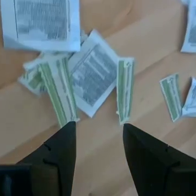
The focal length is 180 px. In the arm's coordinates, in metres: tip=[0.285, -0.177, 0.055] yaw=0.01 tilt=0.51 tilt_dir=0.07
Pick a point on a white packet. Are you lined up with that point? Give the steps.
White packet: at (92, 73)
Where the gripper would land: (71, 106)
Error right in the picture ≈ 0.020 m
Error up in the picture ≈ 0.026 m
Picture right, in the arm's axes = (cos(yaw), sin(yaw)) = (cos(0.01), sin(0.01)) = (1.000, 0.010)
Picture up, in the arm's axes = (-sin(yaw), cos(yaw)) = (-0.010, 1.000)
Move = error right × picture right + error up × picture up = 0.020 × (1.000, 0.010) + 0.026 × (-0.010, 1.000) = (0.020, 0.026) m
Goal = tip + move = (0.285, -0.177) + (0.020, 0.026) = (0.305, -0.151) m
Distance to move = √(0.020² + 0.026²) = 0.033 m
Lined up (within 0.02 m)? 0.033 ≥ 0.02, so no
